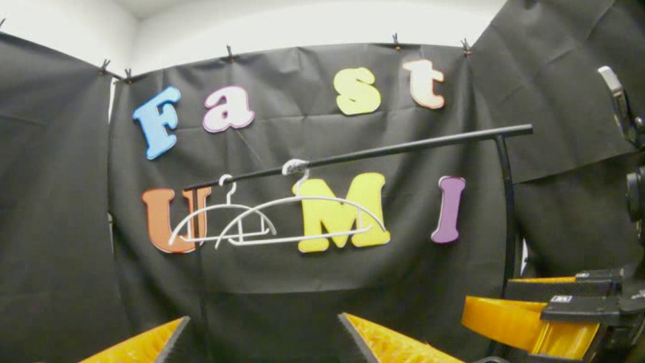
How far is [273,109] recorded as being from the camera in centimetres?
108.0

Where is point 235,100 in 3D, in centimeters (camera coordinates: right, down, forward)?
(-34.4, -38.0, 108.9)

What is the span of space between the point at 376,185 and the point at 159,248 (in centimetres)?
88.9

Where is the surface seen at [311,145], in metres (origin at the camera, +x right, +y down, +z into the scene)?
(-0.039, -0.150, 1.049)

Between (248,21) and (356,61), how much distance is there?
42.87 inches

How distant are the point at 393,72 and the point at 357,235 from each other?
74.8 centimetres

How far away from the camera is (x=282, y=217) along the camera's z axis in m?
1.001

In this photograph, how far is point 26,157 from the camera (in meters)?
0.609

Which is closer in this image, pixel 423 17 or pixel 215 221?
pixel 215 221

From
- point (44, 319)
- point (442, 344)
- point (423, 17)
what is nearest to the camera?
point (44, 319)

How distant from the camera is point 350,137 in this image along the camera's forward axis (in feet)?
3.434

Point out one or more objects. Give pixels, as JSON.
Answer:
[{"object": "black rail", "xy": [375, 152]}, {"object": "black post", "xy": [509, 209]}]

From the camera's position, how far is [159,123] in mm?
1062

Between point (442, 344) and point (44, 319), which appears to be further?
point (442, 344)

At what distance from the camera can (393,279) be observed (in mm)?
980

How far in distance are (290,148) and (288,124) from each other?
110mm

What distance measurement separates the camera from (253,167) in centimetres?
104.8

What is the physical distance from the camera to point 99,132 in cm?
98.4
